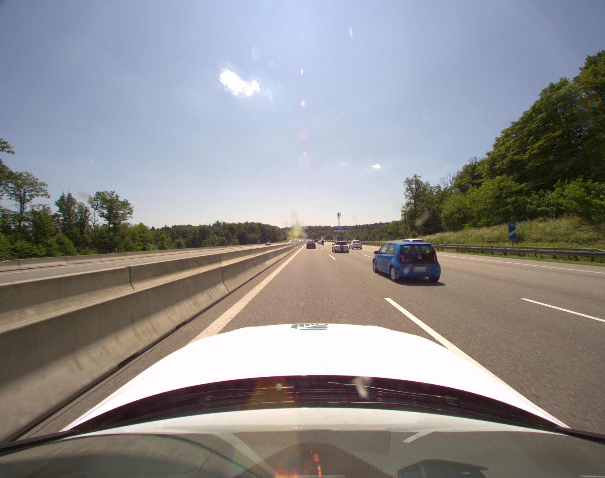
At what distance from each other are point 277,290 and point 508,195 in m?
41.2

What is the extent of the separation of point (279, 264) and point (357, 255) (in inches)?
392

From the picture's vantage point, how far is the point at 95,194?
197 ft

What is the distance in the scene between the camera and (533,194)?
26.1m

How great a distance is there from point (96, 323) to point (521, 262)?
805 inches

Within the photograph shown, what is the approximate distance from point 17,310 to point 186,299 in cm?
247

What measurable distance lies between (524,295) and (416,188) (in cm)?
8047

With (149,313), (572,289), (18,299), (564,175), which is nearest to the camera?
(149,313)

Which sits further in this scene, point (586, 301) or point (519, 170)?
point (519, 170)

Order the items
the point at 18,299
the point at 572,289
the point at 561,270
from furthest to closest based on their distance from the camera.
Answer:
the point at 561,270 → the point at 572,289 → the point at 18,299

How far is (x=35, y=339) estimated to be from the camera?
2.06 m

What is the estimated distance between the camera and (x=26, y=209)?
48.2 meters

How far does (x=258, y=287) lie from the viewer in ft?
24.3

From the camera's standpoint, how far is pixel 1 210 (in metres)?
48.4

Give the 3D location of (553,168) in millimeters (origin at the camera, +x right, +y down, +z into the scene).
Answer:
(27173, -7471, 24893)

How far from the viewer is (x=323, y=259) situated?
17.9 m

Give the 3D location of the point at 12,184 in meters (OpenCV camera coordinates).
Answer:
(-62.45, -11.07, 48.10)

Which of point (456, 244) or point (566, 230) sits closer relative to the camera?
point (566, 230)

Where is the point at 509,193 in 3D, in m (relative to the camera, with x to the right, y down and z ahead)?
(27.71, -5.95, 30.91)

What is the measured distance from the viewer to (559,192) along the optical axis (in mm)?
22860

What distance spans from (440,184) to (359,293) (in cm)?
8423

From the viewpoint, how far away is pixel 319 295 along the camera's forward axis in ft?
20.4

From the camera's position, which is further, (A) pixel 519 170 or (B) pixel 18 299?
(A) pixel 519 170
